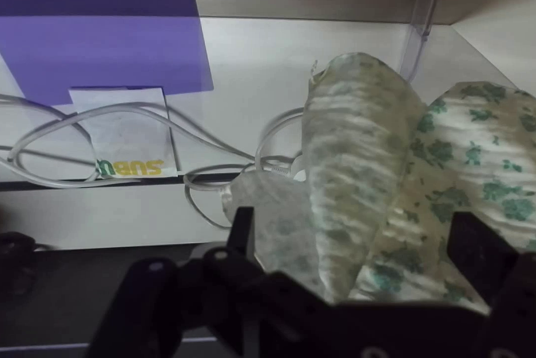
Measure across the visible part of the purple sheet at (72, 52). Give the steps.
Actual size ≈ 25.8 cm
Edge pixels: (0, 52), (206, 52)
Size in the image = 206 − 0 = 206 px
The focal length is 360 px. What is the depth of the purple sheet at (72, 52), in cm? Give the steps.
Depth = focal length × actual size ÷ size in the image = 360 × 25.8 ÷ 206 = 45.1 cm
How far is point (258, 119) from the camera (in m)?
0.558
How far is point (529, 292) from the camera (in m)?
0.092
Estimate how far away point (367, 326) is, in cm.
8.1
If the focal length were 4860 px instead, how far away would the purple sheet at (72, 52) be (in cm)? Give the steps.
Depth = focal length × actual size ÷ size in the image = 4860 × 25.8 ÷ 206 = 608.7 cm
